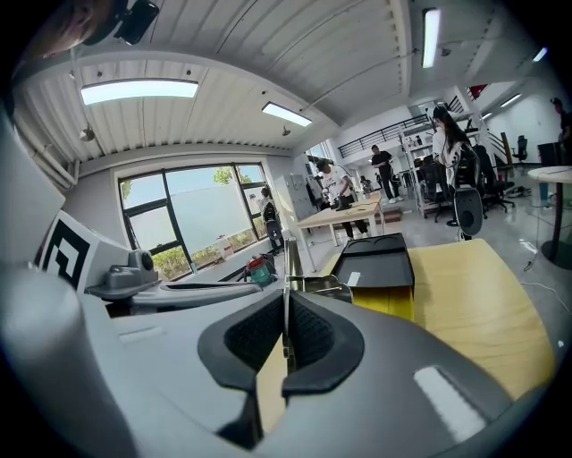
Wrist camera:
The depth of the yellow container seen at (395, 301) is 2.2 ft.
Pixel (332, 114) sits 25.6 ft from the camera.
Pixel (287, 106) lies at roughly 20.3 ft from the camera.
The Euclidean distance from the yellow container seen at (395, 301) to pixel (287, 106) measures 29.6 ft.
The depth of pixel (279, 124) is 25.6 ft.
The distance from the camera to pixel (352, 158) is 49.2 ft.
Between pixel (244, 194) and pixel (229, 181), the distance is 4.9 ft.
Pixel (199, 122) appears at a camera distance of 17.0 ft.
